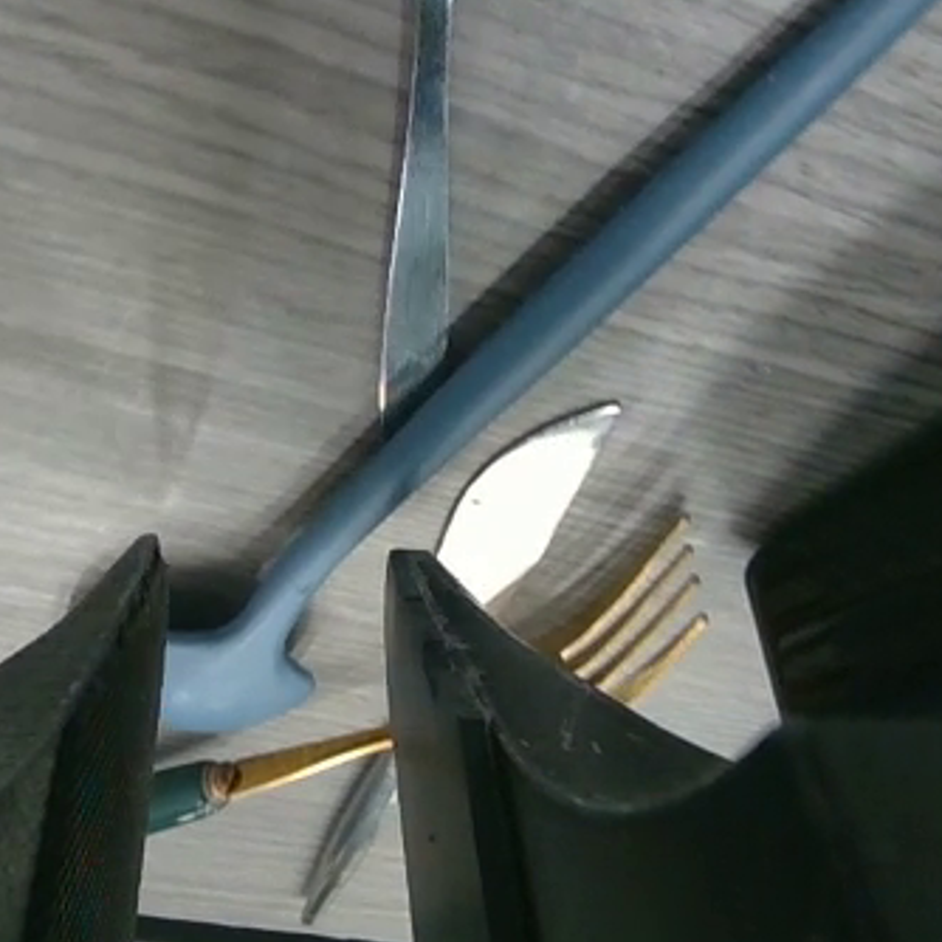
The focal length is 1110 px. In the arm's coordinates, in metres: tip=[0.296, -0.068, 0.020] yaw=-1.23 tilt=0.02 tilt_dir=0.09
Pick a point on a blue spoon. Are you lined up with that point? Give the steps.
Blue spoon: at (229, 681)
Going straight down, the gripper lands at: (285, 495)
Offset right in the picture ≈ -0.009 m
Offset up in the picture ≈ -0.038 m
Picture right, in the arm's axes = (cos(yaw), sin(yaw)) = (cos(-1.23), sin(-1.23)) = (0.334, -0.942)
Picture up, in the arm's axes = (-sin(yaw), cos(yaw)) = (0.942, 0.334)
Move = offset right · picture right + offset up · picture up = -0.009 · (0.334, -0.942) + (-0.038) · (0.942, 0.334) = (-0.039, -0.004) m
Target = tip + move = (0.296, -0.068) + (-0.039, -0.004) = (0.257, -0.072) m
Distance to move = √((-0.039)² + (-0.004)²) = 0.039 m
Lined up (within 0.02 m)? 0.039 ≥ 0.02, so no
